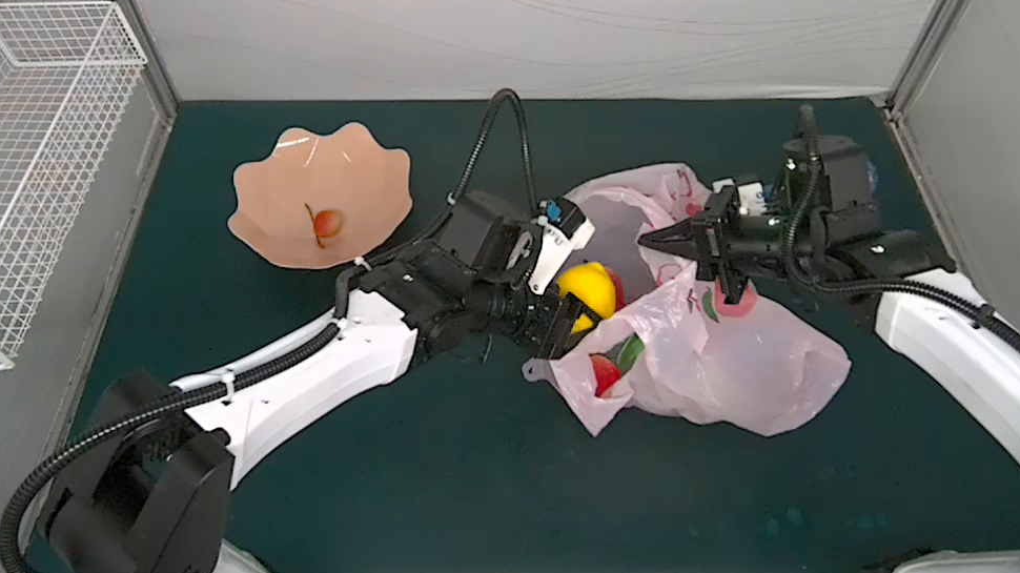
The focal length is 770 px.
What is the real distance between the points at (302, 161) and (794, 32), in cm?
77.4
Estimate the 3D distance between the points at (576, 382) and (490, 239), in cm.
23.2
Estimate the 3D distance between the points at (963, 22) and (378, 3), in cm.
86.6
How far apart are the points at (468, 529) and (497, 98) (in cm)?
48.0
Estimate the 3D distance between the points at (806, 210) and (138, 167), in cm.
99.2
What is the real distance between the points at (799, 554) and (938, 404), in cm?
36.4
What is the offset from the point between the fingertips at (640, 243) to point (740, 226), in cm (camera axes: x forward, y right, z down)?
-7.6, 8.1, -2.3
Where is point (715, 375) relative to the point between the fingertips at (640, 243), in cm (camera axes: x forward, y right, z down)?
-4.5, 6.5, 12.6
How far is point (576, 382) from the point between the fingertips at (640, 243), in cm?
15.9
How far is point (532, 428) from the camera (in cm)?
92.9
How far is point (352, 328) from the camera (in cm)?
56.6
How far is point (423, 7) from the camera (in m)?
1.134
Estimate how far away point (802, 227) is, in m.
0.656
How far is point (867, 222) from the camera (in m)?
0.652
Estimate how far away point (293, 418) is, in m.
0.506
